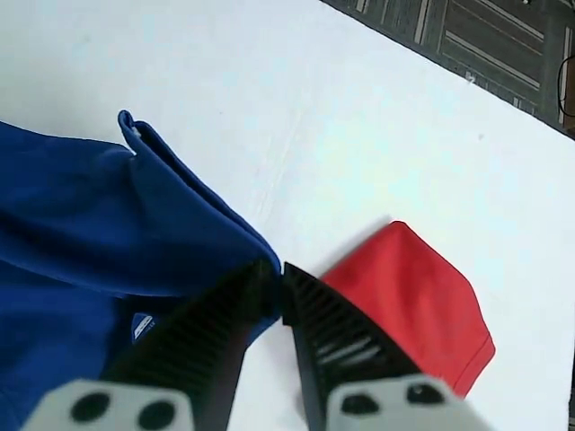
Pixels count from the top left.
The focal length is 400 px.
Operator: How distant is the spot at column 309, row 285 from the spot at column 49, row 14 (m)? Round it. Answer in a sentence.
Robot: In the real scene, the spot at column 49, row 14 and the spot at column 309, row 285 are separated by 0.33 m, point to point.
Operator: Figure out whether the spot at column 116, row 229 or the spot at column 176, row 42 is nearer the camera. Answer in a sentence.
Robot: Of the spot at column 176, row 42 and the spot at column 116, row 229, nearest the camera position is the spot at column 116, row 229.
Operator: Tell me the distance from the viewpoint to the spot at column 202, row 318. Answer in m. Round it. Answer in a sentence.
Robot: The spot at column 202, row 318 appears at a camera distance of 0.11 m.
